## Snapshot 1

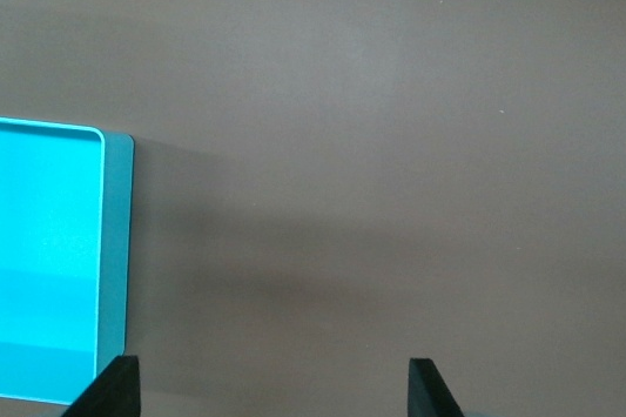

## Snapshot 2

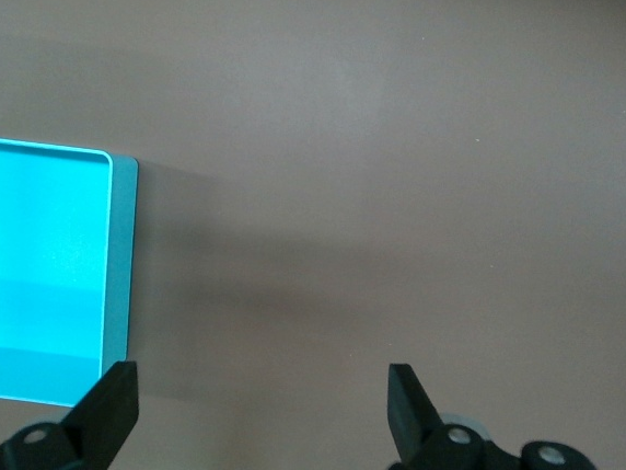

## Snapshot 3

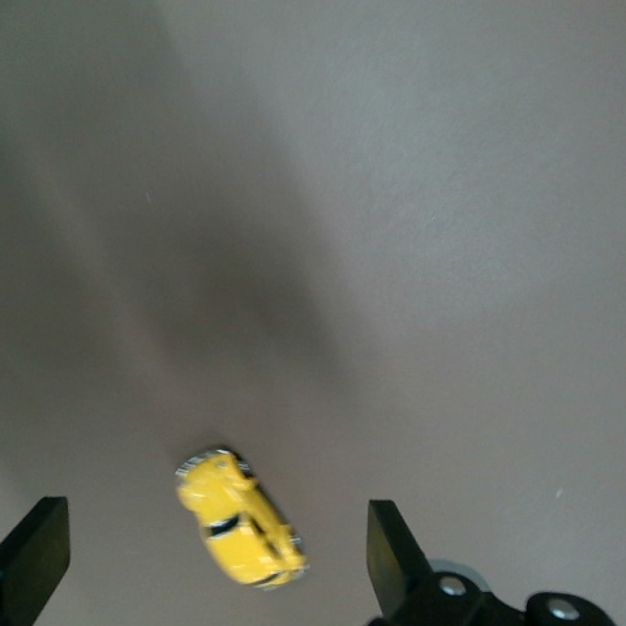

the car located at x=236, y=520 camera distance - 329 mm
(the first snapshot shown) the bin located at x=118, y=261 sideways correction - Left by 219 mm
